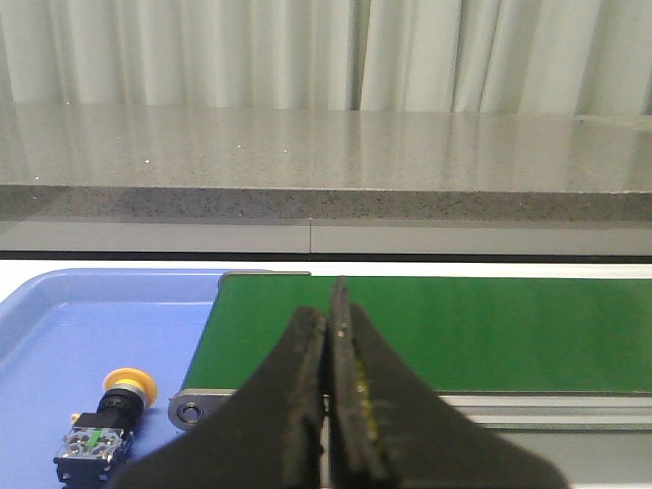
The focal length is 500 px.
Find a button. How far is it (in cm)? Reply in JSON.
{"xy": [105, 427], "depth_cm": 32.7}
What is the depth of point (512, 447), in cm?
6.3
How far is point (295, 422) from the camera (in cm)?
6.9
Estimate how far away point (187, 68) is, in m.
1.082
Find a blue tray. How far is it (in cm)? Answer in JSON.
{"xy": [61, 306], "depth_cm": 50.8}
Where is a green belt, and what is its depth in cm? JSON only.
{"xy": [458, 327], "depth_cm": 37.1}
